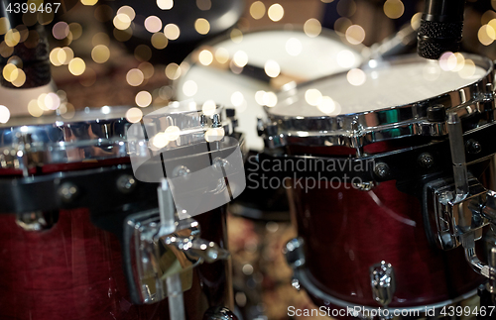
<question>Distance of the drum head at x=381, y=101 relative to the white drumhead at x=376, y=88? Answer in inches. Leave out the unit.</question>
<answer>2.3</answer>
<question>Work out how far the white drumhead at x=376, y=88 is from the camera's viewpoint. Answer in inches. Leave out the unit.</question>
<answer>29.1</answer>
<question>Can you tell how far the drum lug at x=383, y=282 is from the camera? Answer in inches. Leave out the unit.</question>
<answer>25.5</answer>
<question>Quick check: how far is the red drum shell at x=374, y=241 from the drum lug at x=383, y=282? Answer in inches. Leave out the unit.</question>
<answer>1.8</answer>
<question>In three-dimensional space, how far apart are the spot at pixel x=268, y=79 and the spot at pixel x=291, y=160? Answer in inches. Leave out the unit.</question>
<answer>15.9</answer>
<question>Who's closer to the camera, the spot at pixel x=274, y=56 or the drum head at x=381, y=101?</question>
<answer>drum head at x=381, y=101</answer>
<question>Which is nearest the camera out of the red drum shell at x=374, y=241 and the spot at pixel x=268, y=79?</question>
<answer>red drum shell at x=374, y=241</answer>
<question>Range to the spot at pixel x=291, y=160? Answer in inches. Leave out the unit.</question>
<answer>26.1</answer>
